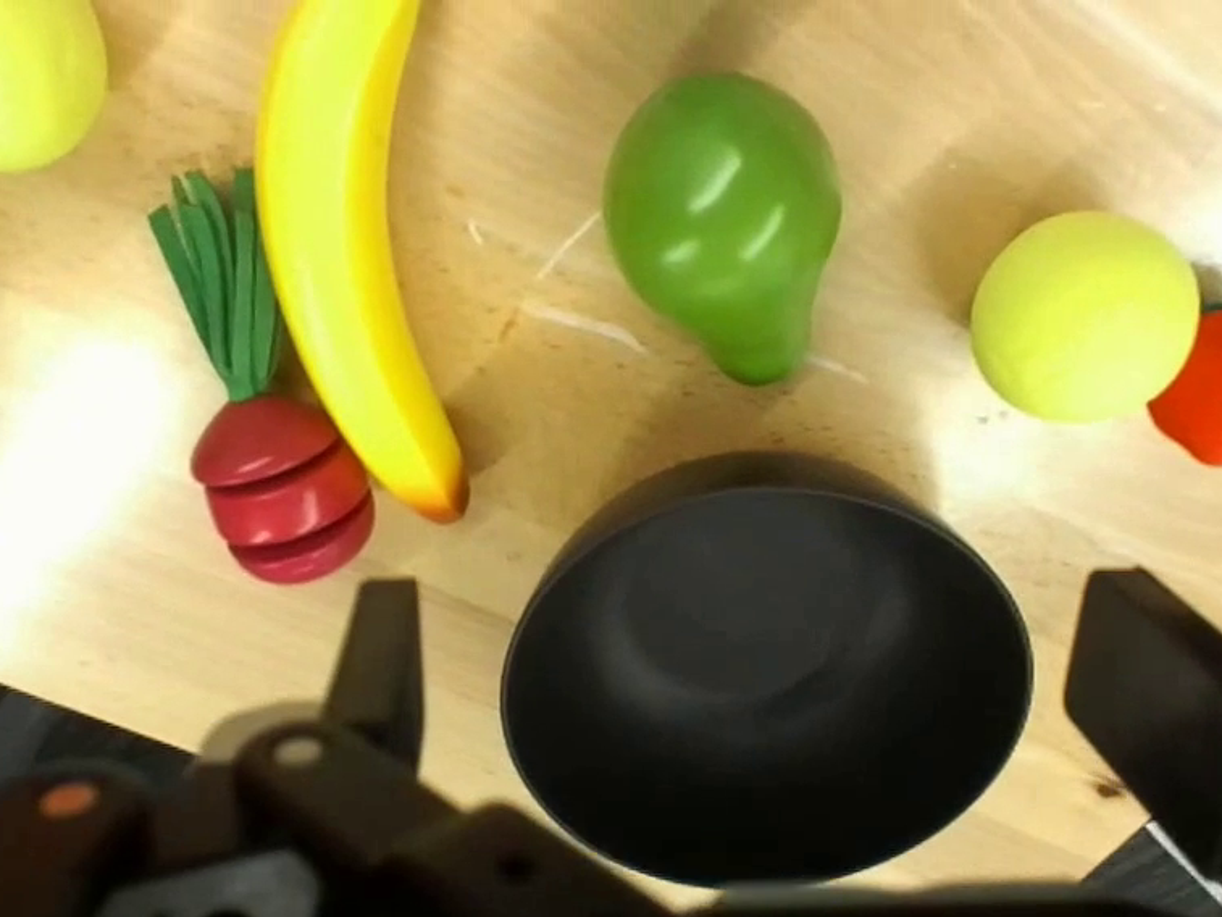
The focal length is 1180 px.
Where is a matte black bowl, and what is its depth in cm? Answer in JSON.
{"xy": [765, 695], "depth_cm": 44.3}
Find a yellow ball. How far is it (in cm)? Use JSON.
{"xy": [1083, 317], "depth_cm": 32.2}
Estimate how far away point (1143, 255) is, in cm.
31.9
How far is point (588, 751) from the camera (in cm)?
42.3
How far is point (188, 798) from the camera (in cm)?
10.9
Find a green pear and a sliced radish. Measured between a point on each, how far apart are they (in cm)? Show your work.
Green pear: pixel (725, 210), depth: about 28.9 cm
Sliced radish: pixel (284, 496), depth: about 36.4 cm
Gap across the image: about 14.1 cm
Depth gap = 36.4 - 28.9 = 7.5 cm
Distance = sqrt(gap across the image^2 + depth gap^2) = sqrt(14.1^2 + 7.5^2) = 16.0 cm
